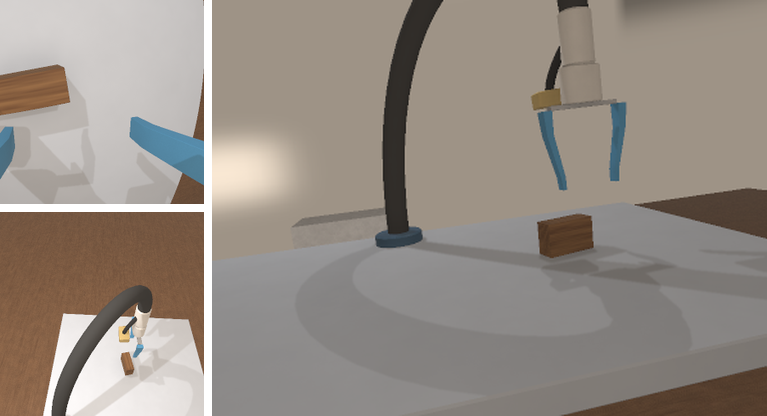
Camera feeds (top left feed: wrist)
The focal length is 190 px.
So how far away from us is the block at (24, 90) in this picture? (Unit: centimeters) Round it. Depth: 16 centimeters.
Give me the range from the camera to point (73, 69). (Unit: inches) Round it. 9 inches or so.
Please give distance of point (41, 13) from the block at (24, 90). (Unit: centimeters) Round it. Roughly 9 centimeters.
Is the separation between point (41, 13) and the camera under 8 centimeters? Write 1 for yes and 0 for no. 0
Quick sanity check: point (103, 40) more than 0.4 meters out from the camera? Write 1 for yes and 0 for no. 0
